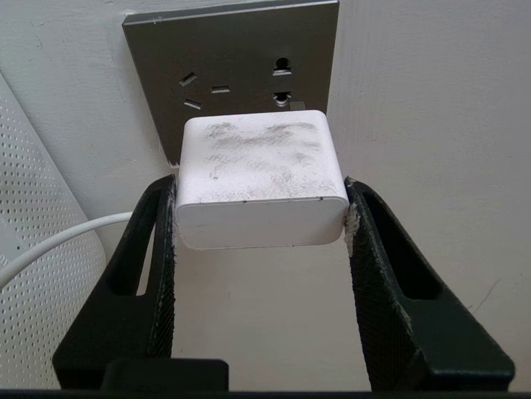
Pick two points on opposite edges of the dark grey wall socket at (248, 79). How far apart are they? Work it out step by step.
Real span ≈ 7.8 cm
Edge pixels: (143, 90), (331, 72)
Span in pixels = √((331 − 143)² + (90 − 72)²) = 189 px
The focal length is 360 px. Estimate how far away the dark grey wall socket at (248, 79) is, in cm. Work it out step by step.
Depth = focal length × real span / span in pixels = 360 × 7.8 / 189 = 14.9 cm
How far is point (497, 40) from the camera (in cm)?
14.2
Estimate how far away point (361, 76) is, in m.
0.15
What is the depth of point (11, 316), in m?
0.17
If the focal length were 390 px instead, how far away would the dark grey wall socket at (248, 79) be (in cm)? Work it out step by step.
Depth = focal length × real span / span in pixels = 390 × 7.8 / 189 = 16.1 cm
